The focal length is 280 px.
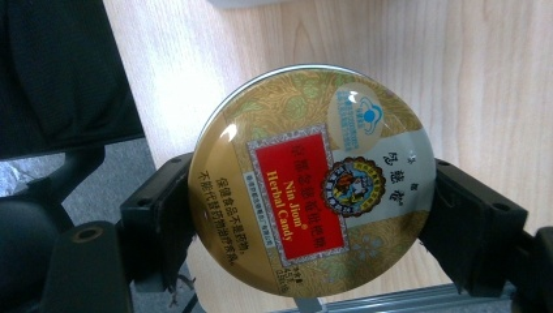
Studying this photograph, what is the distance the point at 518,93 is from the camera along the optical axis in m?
0.220

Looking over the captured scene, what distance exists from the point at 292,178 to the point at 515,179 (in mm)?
264

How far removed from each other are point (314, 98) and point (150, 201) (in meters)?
0.047

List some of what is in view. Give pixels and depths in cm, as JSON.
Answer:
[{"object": "red label", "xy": [307, 189], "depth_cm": 7.6}]

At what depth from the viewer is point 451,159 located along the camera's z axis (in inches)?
9.24

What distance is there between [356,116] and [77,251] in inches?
2.73

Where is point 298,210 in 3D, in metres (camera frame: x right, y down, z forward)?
(0.006, 0.015, 0.078)

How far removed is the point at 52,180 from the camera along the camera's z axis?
36.5cm

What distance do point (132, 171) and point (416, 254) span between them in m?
0.841

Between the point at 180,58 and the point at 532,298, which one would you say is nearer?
the point at 532,298

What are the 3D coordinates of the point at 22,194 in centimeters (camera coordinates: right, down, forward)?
(-29.9, 4.6, 33.2)

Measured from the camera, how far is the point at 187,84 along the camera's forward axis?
206 mm

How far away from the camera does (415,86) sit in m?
0.214

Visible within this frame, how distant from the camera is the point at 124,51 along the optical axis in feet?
0.646

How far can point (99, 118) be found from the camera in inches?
9.82

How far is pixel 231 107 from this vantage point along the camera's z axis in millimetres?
70

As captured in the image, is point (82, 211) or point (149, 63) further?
point (82, 211)
